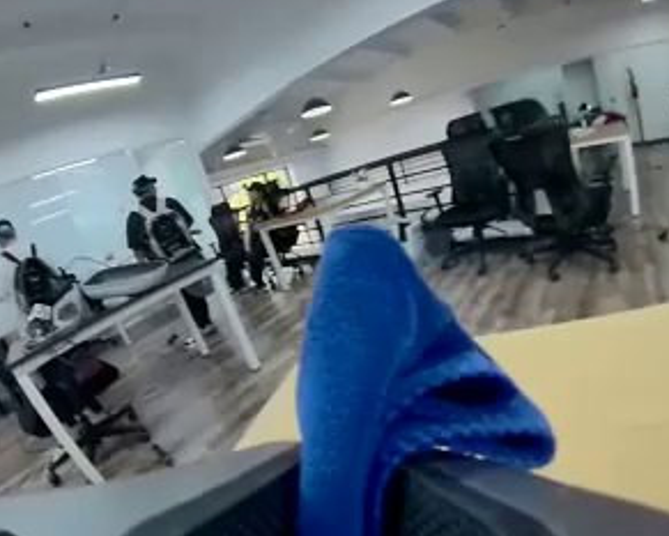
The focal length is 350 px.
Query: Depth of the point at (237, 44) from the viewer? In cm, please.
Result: Approximately 398.7 cm
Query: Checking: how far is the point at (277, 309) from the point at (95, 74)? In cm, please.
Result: Approximately 418.6 cm
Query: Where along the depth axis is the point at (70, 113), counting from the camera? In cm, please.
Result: Approximately 402.9 cm
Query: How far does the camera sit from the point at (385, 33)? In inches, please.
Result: Approximately 115.1 in
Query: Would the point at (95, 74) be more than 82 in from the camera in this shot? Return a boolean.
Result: True
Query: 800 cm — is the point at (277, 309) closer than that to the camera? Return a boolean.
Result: True
